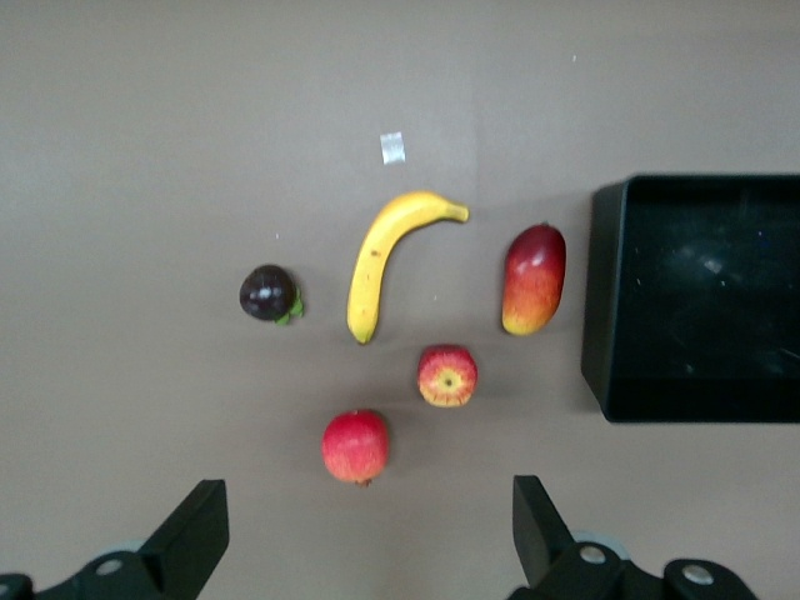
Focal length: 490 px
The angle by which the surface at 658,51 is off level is 0 deg.
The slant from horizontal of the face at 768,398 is 83 deg.
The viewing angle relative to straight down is 10 deg.
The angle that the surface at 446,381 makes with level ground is 8 deg.
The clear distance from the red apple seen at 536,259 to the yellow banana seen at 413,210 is 2.1 inches.
